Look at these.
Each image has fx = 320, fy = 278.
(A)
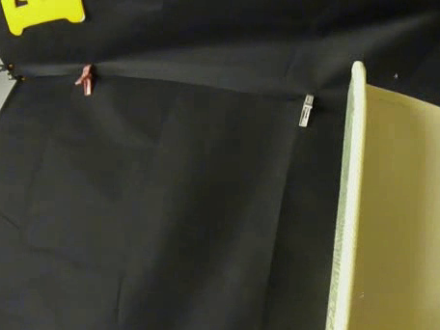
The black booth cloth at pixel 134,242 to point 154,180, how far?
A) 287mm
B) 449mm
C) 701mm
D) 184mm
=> D) 184mm
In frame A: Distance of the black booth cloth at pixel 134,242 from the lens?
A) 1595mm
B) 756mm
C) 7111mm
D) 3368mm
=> B) 756mm
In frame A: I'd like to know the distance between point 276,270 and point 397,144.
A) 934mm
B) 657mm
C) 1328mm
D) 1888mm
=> B) 657mm
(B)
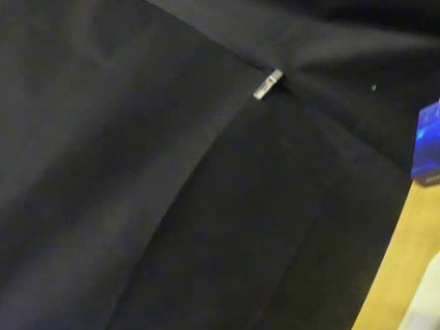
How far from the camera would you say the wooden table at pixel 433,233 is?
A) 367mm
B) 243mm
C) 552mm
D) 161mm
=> A) 367mm
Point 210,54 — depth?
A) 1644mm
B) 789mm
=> B) 789mm
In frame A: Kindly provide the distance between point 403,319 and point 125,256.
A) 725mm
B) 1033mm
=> A) 725mm
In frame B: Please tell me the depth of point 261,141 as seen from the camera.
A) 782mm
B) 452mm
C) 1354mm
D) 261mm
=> A) 782mm
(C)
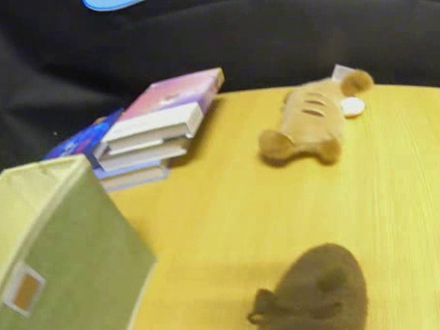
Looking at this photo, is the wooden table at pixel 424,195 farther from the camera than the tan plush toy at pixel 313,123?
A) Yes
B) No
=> B) No
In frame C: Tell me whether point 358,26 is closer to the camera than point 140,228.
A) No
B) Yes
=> A) No
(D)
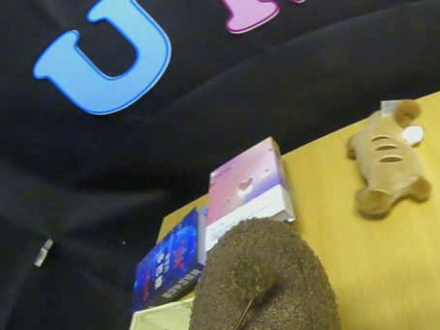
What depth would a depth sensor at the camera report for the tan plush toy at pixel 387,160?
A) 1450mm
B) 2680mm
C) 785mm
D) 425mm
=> D) 425mm
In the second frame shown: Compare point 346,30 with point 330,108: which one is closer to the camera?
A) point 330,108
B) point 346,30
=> B) point 346,30
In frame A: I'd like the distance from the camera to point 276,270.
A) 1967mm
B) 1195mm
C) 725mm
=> C) 725mm
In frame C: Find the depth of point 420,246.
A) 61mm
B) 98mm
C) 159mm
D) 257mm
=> D) 257mm
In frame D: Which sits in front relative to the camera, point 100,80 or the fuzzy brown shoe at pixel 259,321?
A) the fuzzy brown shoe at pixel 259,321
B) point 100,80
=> A) the fuzzy brown shoe at pixel 259,321
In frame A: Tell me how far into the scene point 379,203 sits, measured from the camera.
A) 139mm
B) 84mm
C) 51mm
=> A) 139mm
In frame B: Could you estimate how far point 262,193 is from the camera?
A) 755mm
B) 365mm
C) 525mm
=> A) 755mm
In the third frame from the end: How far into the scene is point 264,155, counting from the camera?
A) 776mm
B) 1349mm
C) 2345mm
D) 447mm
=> A) 776mm
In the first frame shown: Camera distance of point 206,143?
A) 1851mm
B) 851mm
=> B) 851mm
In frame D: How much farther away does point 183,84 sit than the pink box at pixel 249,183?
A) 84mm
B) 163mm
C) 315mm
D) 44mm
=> B) 163mm
